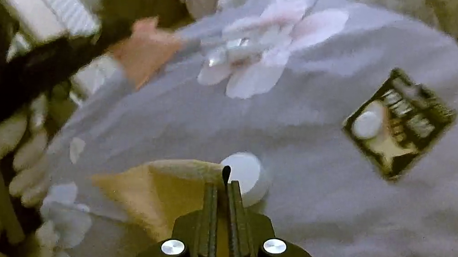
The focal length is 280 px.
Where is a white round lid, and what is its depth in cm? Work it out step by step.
Position in the image: (246, 178)
Edge pixels: (235, 153), (261, 199)
Size in the image = sqrt((261 - 235)^2 + (199 - 153)^2) = 53 px
True size: about 4.0 cm
Distance = focal length * true size / size in the image = 280 * 4.0 / 53 = 21.1 cm
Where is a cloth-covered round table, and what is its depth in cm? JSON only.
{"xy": [418, 254], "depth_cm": 11.3}
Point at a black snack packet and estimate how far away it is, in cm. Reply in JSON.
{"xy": [398, 123], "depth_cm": 16.8}
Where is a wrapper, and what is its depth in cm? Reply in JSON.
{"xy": [145, 53], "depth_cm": 25.9}
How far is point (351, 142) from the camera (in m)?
0.18
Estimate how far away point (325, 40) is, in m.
0.25
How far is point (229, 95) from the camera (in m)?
0.28
